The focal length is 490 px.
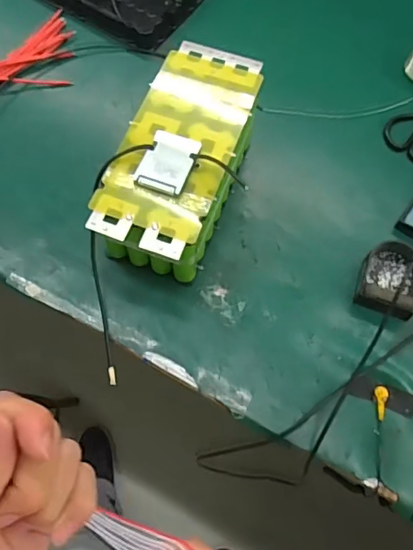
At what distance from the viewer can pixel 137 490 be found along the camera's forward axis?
3.976 feet

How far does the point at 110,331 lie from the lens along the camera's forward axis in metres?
0.661

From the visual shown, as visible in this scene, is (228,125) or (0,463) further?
(228,125)

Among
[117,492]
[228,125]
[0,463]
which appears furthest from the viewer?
[117,492]

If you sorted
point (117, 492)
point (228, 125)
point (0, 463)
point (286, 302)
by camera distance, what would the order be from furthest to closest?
point (117, 492), point (286, 302), point (228, 125), point (0, 463)

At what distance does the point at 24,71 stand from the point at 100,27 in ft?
0.528

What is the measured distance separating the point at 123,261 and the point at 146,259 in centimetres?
3.8

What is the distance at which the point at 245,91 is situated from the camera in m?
0.660

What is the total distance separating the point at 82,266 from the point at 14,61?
40.9 centimetres

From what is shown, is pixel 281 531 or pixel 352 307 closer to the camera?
pixel 352 307

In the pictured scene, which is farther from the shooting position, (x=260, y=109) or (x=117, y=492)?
(x=117, y=492)

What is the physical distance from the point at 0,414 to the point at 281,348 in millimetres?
494

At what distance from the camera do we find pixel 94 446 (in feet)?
4.081

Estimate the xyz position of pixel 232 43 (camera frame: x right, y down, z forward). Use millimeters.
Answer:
(49, -428, 897)

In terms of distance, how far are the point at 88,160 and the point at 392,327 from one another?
52.5cm

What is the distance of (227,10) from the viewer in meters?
0.924

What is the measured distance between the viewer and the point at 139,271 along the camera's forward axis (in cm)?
69.9

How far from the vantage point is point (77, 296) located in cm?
66.5

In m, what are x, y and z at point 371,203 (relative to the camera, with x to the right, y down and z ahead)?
(0.253, -0.110, 0.768)

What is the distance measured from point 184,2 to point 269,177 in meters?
0.386

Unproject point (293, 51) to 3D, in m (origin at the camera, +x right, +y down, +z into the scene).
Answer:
(0.162, -0.420, 0.917)

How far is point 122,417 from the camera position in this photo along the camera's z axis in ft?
4.282

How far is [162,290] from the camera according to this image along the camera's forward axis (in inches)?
27.27
